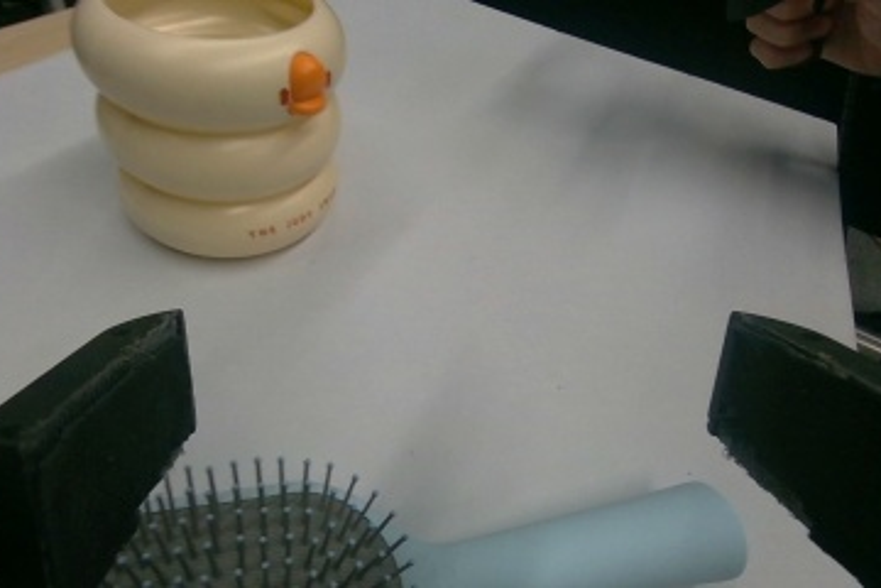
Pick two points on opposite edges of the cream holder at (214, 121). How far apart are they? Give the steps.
Real size ~ 9.4 cm
Edges: (101, 128), (336, 128)
Size in the image = 336 - 101 = 235 px
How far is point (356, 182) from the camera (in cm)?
30.5
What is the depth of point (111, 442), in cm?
6.4
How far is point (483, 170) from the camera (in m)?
0.334
